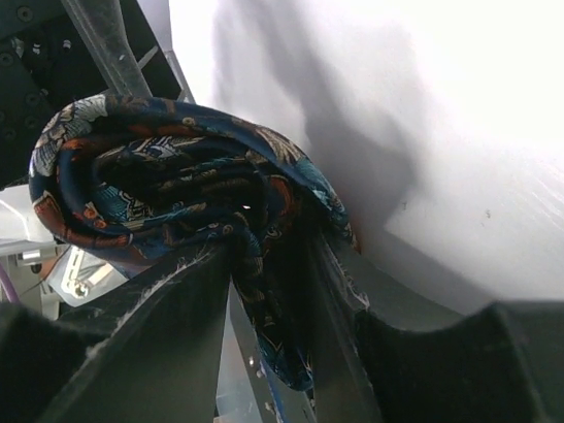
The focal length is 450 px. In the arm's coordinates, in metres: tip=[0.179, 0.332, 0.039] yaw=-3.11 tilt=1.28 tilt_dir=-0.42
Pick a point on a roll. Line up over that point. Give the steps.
Roll: pixel (170, 181)
Going straight down, the gripper lands at: (358, 216)
Error right in the picture ≈ 0.006 m (measured parallel to the ground, though from here the point appears left of the landing spot)
Error up in the picture ≈ 0.026 m
Picture right, in the arm's axes = (cos(yaw), sin(yaw)) = (cos(-3.11), sin(-3.11)) = (-1.000, -0.032)
Picture up, in the arm's axes = (-sin(yaw), cos(yaw)) = (0.032, -1.000)
Move = error right · picture right + error up · picture up = 0.006 · (-1.000, -0.032) + 0.026 · (0.032, -1.000) = (-0.005, -0.026) m
Target = tip + move = (0.179, 0.332) + (-0.005, -0.026) = (0.174, 0.306) m
Distance to move = √((-0.005)² + (-0.026)²) = 0.026 m
Lined up to begin with (within 0.02 m)? 0.026 ≥ 0.02, so no
